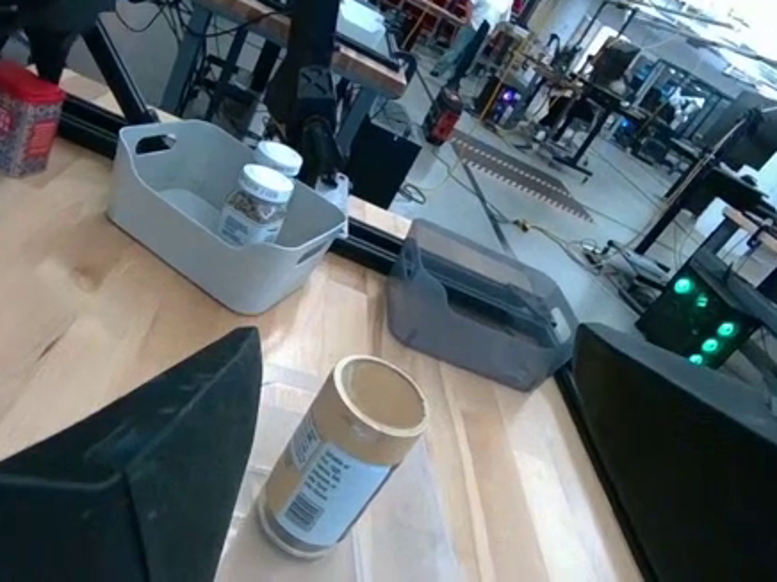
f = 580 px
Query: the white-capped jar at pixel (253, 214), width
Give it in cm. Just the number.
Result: 4.7
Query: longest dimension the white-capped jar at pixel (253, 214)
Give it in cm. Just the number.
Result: 6.8
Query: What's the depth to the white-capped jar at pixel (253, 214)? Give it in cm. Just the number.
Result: 47.7
